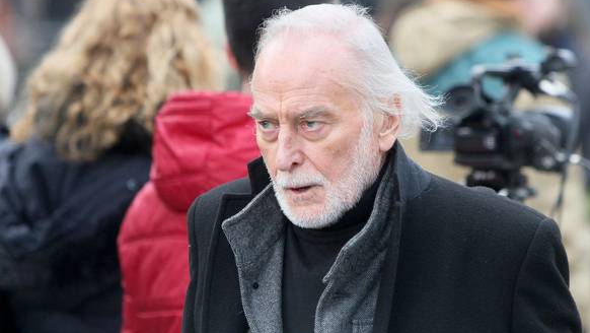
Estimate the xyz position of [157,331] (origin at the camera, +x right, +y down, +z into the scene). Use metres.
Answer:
(-0.38, 0.46, 7.57)

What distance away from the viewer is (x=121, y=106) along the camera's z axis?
823cm

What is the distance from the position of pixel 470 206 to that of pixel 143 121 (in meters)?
2.72

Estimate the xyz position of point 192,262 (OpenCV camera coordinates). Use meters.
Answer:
(-0.23, 0.22, 6.16)

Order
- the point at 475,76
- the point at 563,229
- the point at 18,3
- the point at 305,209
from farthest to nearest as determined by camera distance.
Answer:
the point at 18,3
the point at 563,229
the point at 475,76
the point at 305,209

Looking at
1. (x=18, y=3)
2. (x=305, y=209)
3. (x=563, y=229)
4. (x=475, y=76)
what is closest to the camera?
(x=305, y=209)

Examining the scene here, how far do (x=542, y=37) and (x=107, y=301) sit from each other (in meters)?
7.08

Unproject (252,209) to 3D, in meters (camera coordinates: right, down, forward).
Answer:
(-0.09, 0.09, 5.83)

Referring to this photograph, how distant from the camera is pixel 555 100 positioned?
970 centimetres

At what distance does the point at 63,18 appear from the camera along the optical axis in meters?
25.7

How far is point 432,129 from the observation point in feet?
21.4

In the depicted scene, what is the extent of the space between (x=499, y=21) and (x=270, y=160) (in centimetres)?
472

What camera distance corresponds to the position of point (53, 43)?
82.9 feet

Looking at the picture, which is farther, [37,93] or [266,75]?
[37,93]

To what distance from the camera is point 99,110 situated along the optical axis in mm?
8218

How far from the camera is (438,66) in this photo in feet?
33.5

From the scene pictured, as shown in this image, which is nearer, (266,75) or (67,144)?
(266,75)

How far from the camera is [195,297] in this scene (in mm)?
6074

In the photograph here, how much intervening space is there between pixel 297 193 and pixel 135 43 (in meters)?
2.98

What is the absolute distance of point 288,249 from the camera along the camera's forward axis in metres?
5.85

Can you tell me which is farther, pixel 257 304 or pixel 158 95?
pixel 158 95

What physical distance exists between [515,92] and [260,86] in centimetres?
219

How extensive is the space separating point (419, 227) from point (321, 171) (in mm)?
253
